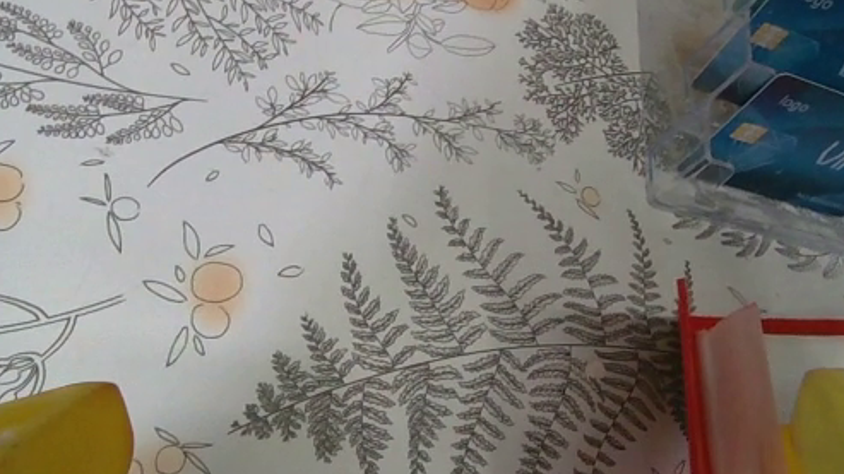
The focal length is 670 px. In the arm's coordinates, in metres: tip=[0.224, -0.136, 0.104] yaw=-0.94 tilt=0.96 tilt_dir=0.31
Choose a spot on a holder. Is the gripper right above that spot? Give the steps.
Holder: pixel (699, 438)
Going straight down, the gripper lands at: (312, 439)
Gap right in the image ≈ 0.101 m
Gap up in the image ≈ -0.001 m
Image right, in the arm's axes = (cos(yaw), sin(yaw)) = (cos(-0.94), sin(-0.94)) = (0.590, -0.808)
Image up, in the arm's axes = (-sin(yaw), cos(yaw)) = (0.808, 0.590)
Move = gap right × image right + gap up × image up = 0.101 × (0.590, -0.808) + (-0.001) × (0.808, 0.590) = (0.059, -0.082) m
Target = tip + move = (0.224, -0.136) + (0.059, -0.082) = (0.283, -0.218) m
Length of the move = √(0.059² + (-0.082)²) = 0.101 m
Lined up (within 0.02 m)? 0.101 ≥ 0.02, so no
